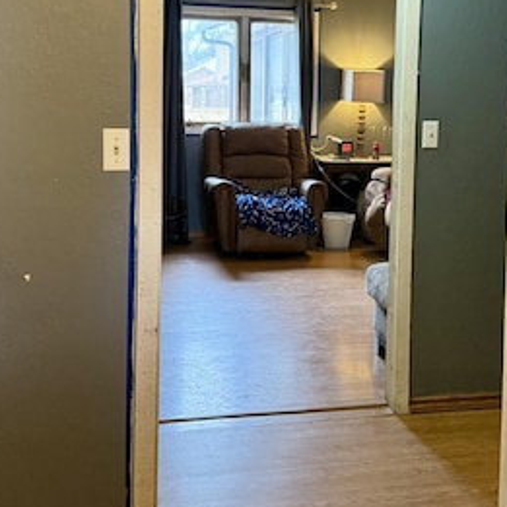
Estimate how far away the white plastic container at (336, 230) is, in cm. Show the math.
Edges: (338, 211), (338, 250)
Actual span ≈ 31.8 cm
Span in pixels = 250 - 211 = 39 px
Focal length ≈ 820 px
Depth = focal length * actual span / span in pixels = 820 * 31.8 / 39 = 668.6 cm
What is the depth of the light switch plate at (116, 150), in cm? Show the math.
Edges: (116, 127), (116, 172)
Actual span ≈ 11.3 cm
Span in pixels = 172 - 127 = 45 px
Depth = focal length * actual span / span in pixels = 820 * 11.3 / 45 = 205.9 cm
